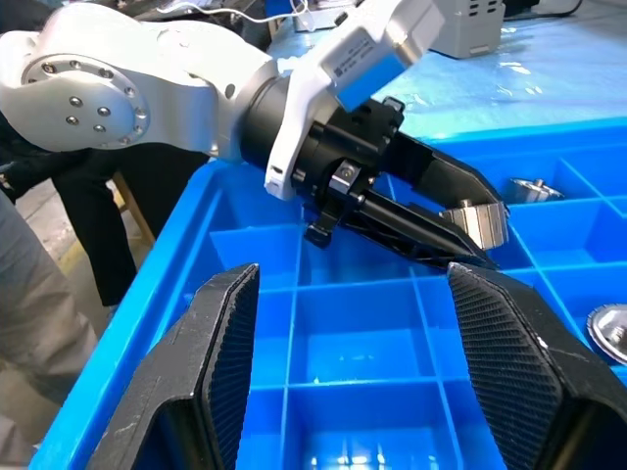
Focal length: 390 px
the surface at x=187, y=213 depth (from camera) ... 22cm
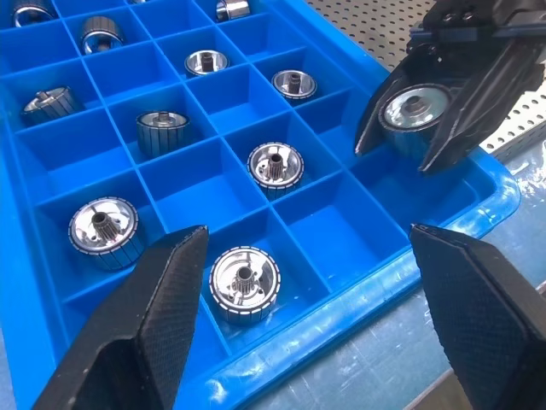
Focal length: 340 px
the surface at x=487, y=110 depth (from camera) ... 15cm
